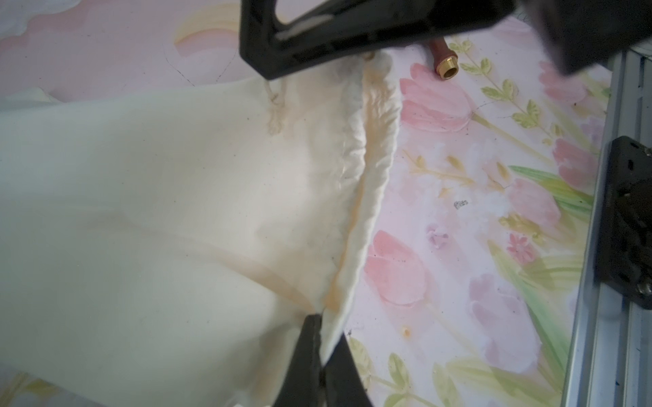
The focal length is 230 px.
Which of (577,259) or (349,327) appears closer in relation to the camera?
(349,327)

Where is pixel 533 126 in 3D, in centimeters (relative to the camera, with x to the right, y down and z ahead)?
(27.6, -8.7, 29.8)

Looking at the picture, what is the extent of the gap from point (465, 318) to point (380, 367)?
0.089 meters

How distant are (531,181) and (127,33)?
50.2 centimetres

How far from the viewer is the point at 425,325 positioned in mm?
199

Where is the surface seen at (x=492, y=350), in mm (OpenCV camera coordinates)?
(149, 125, 199)

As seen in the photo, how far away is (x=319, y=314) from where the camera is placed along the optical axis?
0.094m

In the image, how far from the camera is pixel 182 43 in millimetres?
273

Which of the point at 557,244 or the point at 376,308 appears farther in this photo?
the point at 557,244

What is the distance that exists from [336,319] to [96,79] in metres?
0.333

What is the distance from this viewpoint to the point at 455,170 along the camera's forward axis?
0.259 metres

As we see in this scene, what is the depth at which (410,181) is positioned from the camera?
0.247 m

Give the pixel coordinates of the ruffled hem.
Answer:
[366, 197]

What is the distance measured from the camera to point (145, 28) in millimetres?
275

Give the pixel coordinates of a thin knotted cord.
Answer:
(276,112)

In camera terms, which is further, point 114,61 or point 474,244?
point 114,61

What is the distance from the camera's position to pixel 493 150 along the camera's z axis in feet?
0.905

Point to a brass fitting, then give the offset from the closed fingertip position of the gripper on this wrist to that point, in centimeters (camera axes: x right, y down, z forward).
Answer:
[447,67], offset (15.9, -20.5, 19.4)

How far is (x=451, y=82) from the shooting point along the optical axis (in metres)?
0.307

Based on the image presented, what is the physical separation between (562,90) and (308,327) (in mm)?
471
